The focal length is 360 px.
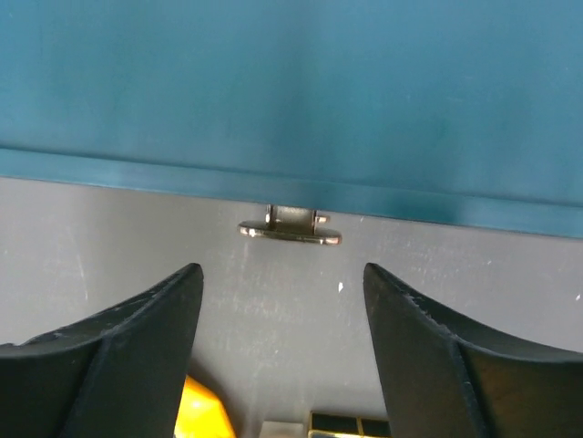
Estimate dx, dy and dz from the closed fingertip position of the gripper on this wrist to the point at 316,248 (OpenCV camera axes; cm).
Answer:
(2.2, -0.1, 11.3)

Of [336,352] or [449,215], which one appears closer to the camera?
[449,215]

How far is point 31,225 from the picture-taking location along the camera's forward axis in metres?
0.28

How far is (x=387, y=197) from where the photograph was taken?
98 mm

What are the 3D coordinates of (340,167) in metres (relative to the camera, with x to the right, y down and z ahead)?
(0.014, -0.015, 0.101)

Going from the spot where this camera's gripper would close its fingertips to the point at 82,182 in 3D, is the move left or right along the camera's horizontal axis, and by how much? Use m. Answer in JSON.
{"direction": "left", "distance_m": 0.057}

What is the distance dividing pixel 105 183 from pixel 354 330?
214mm

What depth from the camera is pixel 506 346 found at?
2.70 inches

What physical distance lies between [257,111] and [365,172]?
35 mm

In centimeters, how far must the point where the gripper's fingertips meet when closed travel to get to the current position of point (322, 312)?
13.0

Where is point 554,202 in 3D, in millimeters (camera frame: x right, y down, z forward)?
(73, -6, 98)

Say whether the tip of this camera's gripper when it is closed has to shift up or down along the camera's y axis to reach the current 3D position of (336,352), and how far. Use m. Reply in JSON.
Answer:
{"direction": "down", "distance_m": 0.078}

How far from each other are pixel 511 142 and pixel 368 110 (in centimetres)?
4.0

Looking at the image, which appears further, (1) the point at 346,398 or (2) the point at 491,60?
(1) the point at 346,398

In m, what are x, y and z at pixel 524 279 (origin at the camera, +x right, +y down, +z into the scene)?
(0.168, 0.041, 0.254)

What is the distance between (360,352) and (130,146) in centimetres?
22.6

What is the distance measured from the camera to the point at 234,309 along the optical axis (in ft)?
0.89

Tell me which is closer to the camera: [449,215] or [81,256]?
[449,215]

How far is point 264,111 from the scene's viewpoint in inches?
3.97

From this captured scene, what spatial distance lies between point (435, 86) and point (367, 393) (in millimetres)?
242

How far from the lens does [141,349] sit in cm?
8.4

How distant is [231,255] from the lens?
0.876ft

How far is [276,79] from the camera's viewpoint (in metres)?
0.10

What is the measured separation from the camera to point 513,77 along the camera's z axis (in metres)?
0.10

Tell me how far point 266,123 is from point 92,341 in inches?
2.69
